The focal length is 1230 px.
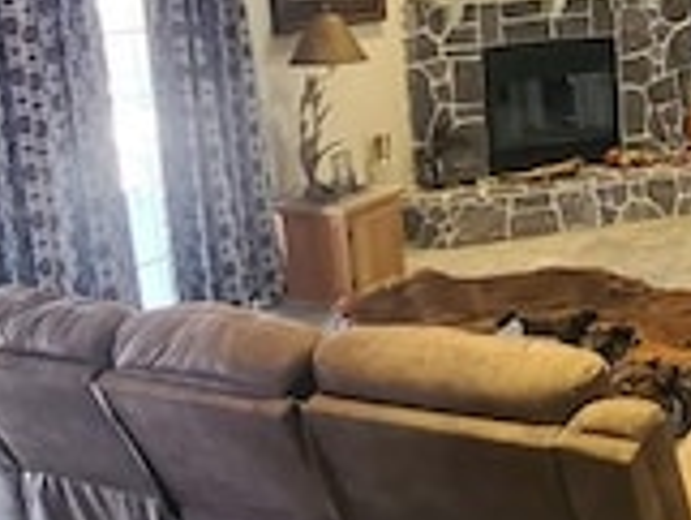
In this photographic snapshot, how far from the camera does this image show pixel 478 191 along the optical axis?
7.67 meters

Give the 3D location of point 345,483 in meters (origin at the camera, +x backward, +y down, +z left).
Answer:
(-2.64, 0.46, -0.01)

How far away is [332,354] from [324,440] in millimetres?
176

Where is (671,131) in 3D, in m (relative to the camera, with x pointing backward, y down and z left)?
(-8.07, -0.87, -2.21)

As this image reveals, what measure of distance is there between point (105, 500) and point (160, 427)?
0.52m

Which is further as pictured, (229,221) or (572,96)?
(572,96)

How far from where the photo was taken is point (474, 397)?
2376 millimetres

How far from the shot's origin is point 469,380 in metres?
2.40

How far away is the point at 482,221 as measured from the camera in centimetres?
764

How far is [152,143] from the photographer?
6057mm

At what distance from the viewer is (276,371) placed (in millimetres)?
2647

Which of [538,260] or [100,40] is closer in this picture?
[100,40]

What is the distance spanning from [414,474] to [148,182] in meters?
3.86

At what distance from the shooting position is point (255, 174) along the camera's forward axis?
21.3 feet

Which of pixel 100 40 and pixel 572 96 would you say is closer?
pixel 100 40

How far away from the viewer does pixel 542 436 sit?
2.26 metres

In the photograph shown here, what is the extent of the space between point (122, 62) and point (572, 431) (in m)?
4.14

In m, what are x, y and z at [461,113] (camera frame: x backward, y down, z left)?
(-8.03, -0.97, -0.79)

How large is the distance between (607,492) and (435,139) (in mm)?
5974

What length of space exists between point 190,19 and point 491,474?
4.16m

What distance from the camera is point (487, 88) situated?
8021 millimetres
